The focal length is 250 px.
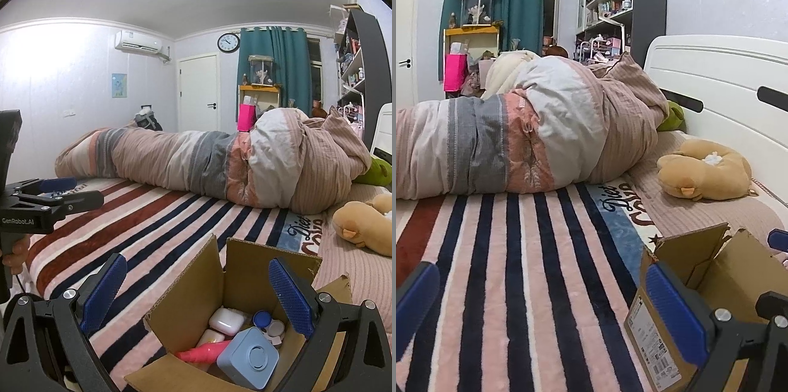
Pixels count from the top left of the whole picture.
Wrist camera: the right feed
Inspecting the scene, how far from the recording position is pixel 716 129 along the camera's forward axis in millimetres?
902

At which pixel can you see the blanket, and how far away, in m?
(504,280), 0.389 m

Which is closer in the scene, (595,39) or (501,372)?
(501,372)

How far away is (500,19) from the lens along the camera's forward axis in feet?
6.911

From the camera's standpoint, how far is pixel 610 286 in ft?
1.388

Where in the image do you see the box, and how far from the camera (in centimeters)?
(733, 277), 30.8 centimeters

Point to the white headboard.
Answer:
(764,101)

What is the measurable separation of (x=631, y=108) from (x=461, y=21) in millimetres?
2574

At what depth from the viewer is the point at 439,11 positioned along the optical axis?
1863mm

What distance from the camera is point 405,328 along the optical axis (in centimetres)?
6.0

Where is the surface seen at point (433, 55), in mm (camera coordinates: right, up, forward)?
(-1829, 1734, 2127)

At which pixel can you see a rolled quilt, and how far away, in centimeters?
(464, 149), 51.4 centimeters

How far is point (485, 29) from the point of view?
2.016 metres

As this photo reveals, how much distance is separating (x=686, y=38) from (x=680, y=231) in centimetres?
104.1

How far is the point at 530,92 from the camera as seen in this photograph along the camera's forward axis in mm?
586

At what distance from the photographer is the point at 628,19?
139.1 cm

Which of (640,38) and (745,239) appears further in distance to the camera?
(640,38)

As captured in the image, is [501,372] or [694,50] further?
[694,50]

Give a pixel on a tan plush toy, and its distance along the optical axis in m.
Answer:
(703,173), 0.564 m

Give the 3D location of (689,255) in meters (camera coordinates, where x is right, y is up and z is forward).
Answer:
(0.138, -0.080, 0.314)

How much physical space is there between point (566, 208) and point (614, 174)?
216 mm

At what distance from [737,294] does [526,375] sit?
1.024ft
